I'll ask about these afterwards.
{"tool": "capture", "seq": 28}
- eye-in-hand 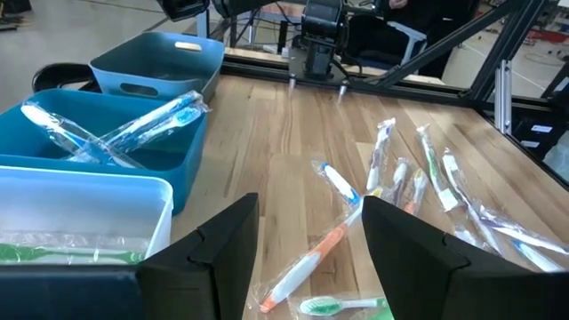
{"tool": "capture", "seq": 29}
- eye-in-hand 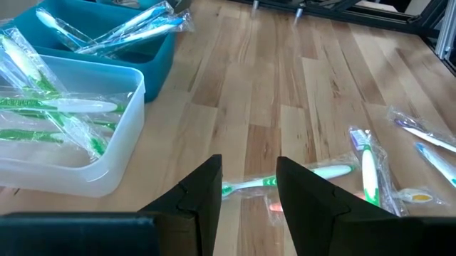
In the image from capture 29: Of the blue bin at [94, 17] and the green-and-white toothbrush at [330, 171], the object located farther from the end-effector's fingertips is the blue bin.
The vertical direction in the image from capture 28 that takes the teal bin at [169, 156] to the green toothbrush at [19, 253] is down.
